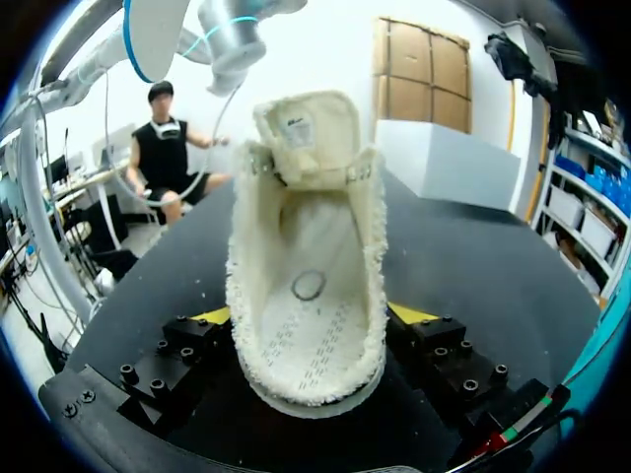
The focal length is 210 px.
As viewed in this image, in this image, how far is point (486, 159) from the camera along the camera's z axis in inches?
11.89

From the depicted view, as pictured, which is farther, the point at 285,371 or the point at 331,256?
the point at 331,256

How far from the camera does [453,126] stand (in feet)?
3.843

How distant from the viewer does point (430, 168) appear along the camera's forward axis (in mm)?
327

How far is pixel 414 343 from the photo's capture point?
7.1 cm

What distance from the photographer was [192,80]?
1.130 metres

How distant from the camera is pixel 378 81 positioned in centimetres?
111.4

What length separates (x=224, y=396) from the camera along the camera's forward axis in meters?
0.077

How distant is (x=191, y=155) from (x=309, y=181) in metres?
1.771

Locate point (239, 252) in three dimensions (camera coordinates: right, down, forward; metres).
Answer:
(-0.036, 0.009, 0.091)

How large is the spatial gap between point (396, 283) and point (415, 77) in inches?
61.68

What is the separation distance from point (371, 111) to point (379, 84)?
22.9 centimetres

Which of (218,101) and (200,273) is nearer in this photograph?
(200,273)

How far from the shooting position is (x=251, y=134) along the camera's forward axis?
55.26 inches

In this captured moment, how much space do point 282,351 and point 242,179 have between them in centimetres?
9.2

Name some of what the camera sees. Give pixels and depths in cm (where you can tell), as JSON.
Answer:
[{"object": "ring stamp", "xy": [308, 286]}, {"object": "tongue", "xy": [308, 129], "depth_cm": 15.1}]

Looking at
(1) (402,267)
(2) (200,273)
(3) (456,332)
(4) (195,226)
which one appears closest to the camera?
(3) (456,332)

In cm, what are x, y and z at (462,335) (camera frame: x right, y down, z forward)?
(6.2, 4.4, 6.5)
